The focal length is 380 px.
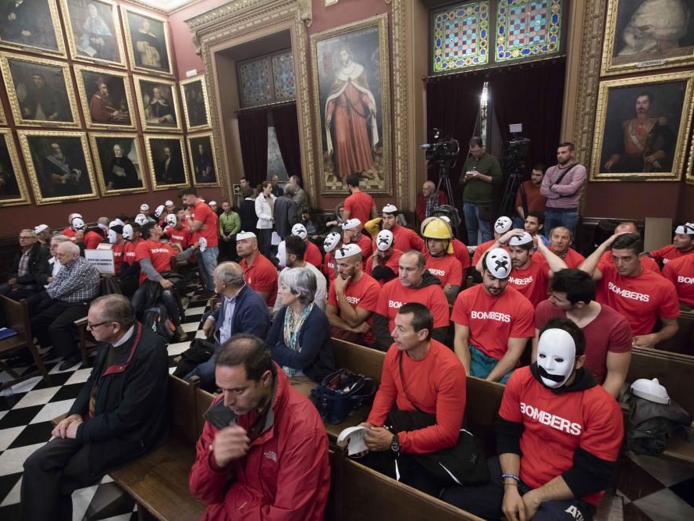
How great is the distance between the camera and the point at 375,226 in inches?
250

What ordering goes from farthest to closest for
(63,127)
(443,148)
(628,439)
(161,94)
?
(161,94), (63,127), (443,148), (628,439)

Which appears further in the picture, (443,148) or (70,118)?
(70,118)

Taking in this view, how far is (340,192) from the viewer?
366 inches

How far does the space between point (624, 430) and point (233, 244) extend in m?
8.85

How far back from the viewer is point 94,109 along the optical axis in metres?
9.99

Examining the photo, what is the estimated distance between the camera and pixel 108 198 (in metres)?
10.4

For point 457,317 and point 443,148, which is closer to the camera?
point 457,317

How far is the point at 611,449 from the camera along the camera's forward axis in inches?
71.4

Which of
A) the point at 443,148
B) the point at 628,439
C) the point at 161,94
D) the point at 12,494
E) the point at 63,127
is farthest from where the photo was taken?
the point at 161,94

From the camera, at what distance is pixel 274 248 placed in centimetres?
883

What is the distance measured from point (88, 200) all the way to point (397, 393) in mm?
10503

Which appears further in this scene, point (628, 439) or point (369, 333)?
point (369, 333)

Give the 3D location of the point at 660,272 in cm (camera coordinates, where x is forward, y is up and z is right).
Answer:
(406, -13, 347)

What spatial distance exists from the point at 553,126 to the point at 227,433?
291 inches

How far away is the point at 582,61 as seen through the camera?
20.4ft

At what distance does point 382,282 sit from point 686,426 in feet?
9.35

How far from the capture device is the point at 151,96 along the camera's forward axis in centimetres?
1117

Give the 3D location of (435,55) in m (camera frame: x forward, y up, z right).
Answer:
(7.96, 4.35, 1.90)

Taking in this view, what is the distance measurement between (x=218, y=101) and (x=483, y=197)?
8.13 m

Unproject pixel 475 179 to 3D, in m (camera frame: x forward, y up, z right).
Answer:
(6.73, 1.46, 2.33)

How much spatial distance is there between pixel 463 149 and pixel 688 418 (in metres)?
6.46

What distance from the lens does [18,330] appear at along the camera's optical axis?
15.6 ft
